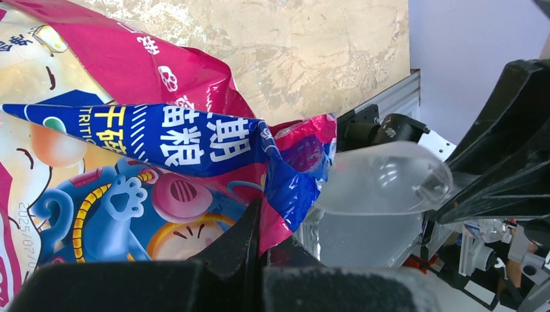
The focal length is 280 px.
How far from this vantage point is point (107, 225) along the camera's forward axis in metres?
0.160

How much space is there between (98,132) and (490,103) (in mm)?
266

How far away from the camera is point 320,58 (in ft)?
1.646

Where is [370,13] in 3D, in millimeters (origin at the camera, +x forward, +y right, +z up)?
(559, 184, 291)

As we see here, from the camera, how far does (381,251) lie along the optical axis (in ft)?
2.633

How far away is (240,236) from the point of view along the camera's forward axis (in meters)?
0.094

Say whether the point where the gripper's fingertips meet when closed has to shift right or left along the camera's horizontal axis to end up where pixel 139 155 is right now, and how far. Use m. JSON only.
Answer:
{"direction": "left", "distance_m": 0.065}

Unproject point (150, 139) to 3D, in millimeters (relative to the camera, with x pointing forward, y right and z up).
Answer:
(143, -66, 10)

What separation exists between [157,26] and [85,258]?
0.908 ft

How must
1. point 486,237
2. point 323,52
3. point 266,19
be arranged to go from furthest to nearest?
point 486,237, point 323,52, point 266,19

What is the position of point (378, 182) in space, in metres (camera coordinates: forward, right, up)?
(0.214, 0.076, -0.018)

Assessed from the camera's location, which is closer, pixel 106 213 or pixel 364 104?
pixel 106 213

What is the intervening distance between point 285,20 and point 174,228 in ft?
1.252

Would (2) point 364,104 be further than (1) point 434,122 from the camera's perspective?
No

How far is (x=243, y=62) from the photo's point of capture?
1.338 feet

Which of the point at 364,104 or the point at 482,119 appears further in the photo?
the point at 364,104

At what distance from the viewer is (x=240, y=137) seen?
143 millimetres

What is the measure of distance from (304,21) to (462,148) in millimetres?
339

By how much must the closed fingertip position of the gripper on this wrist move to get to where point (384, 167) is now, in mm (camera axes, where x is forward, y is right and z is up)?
(64, 88, 18)

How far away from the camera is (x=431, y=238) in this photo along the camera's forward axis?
1.028 meters

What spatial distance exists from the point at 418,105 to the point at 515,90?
0.604m

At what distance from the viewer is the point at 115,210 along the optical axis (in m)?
0.164

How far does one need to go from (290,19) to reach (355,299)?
0.473 m

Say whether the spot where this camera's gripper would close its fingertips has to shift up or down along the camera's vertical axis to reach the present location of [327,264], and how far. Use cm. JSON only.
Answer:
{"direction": "down", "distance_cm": 21.8}

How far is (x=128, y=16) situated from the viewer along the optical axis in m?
0.307

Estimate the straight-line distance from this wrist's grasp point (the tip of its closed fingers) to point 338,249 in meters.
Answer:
0.566

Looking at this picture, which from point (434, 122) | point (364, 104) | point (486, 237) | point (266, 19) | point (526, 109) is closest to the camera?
point (526, 109)
